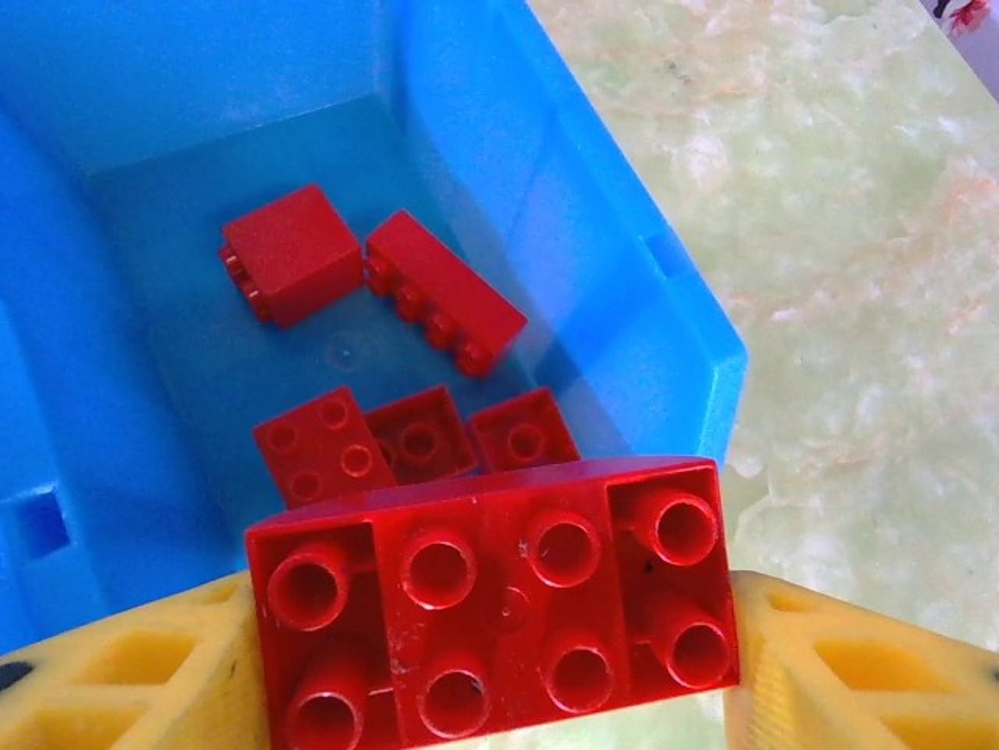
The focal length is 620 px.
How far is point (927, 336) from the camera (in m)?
0.296
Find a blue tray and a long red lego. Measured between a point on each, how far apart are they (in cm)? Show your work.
Blue tray: at (158, 121), depth ≈ 23.8 cm
Long red lego: at (470, 321), depth ≈ 22.0 cm
Difference in the image plane ≈ 14.7 cm
Depth difference = 23.8 - 22.0 = 1.8 cm
Total distance = sqrt(difference in the image plane^2 + depth difference^2) = sqrt(14.7^2 + 1.8^2) = 14.8 cm
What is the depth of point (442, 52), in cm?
20.4
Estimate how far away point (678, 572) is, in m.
0.083
